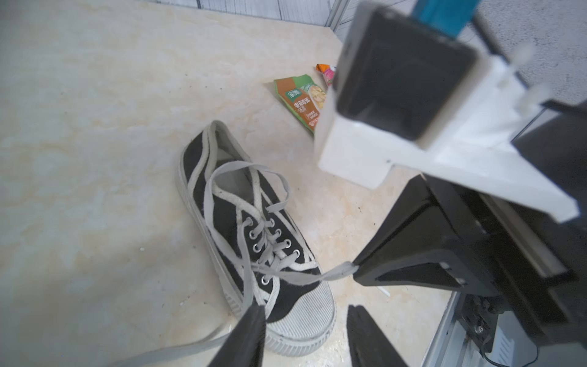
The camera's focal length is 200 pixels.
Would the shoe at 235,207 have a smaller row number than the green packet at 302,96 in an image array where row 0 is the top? no
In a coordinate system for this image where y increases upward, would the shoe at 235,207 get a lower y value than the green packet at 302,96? yes
